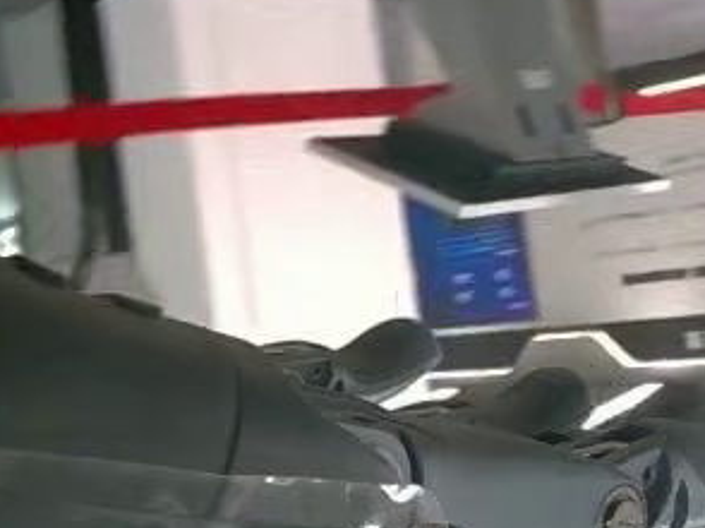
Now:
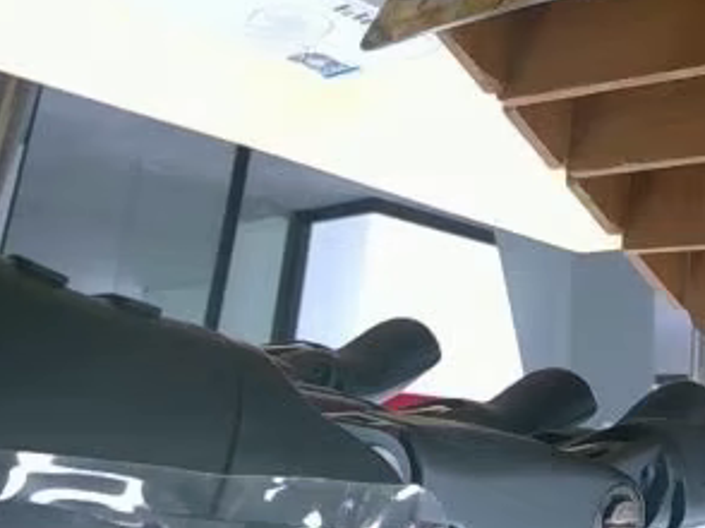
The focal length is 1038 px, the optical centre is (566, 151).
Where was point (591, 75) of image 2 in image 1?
out of view
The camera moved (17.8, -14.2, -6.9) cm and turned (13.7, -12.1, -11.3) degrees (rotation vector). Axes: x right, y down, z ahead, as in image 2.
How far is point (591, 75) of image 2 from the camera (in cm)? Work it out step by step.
Same point in image 1: out of view, so can't triangulate
Estimated depth ≈ 20.6 cm
